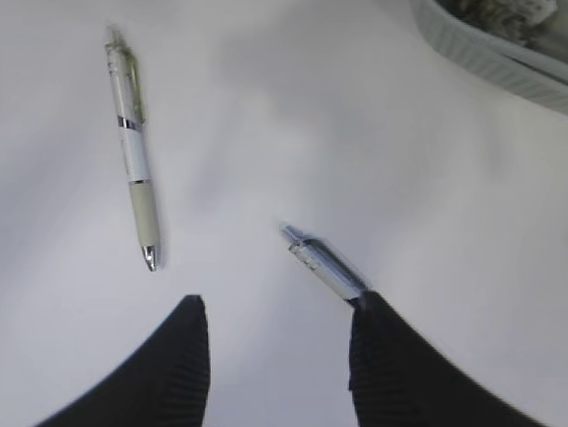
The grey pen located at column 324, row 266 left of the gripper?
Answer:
no
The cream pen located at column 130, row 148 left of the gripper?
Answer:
yes
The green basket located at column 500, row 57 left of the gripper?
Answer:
no
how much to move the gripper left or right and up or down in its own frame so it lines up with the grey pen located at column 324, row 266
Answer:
It's 0.030 m to the right and 0.075 m down in the gripper's frame.
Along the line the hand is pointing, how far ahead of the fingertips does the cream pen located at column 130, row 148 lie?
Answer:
That'd be 0.186 m.
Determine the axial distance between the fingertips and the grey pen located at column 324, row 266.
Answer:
0.139 m in the pointing direction.
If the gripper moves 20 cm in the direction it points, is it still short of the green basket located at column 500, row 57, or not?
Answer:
no
